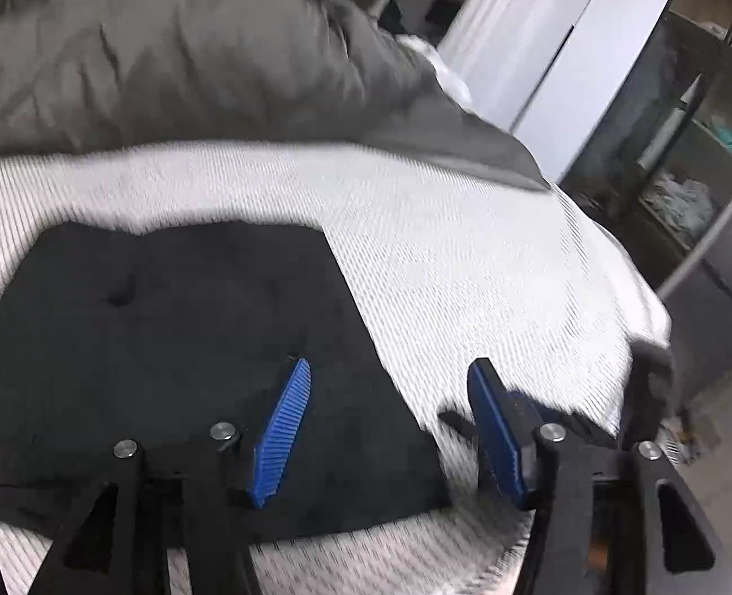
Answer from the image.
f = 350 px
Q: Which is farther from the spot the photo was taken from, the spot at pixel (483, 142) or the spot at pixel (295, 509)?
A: The spot at pixel (483, 142).
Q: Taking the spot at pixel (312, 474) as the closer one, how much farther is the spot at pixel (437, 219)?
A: Around 31.3 centimetres.
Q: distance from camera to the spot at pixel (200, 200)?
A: Around 34.8 centimetres.
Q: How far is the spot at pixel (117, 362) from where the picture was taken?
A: Around 17.6 centimetres.
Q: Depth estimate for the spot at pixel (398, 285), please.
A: Around 36.6 centimetres.
